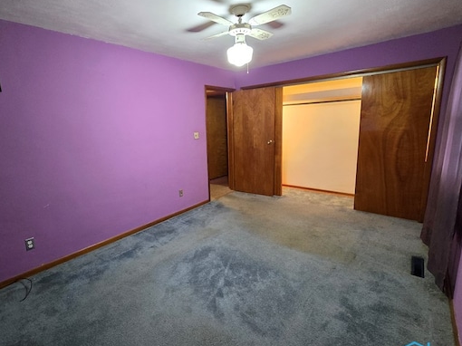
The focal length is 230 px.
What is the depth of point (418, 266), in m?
2.090
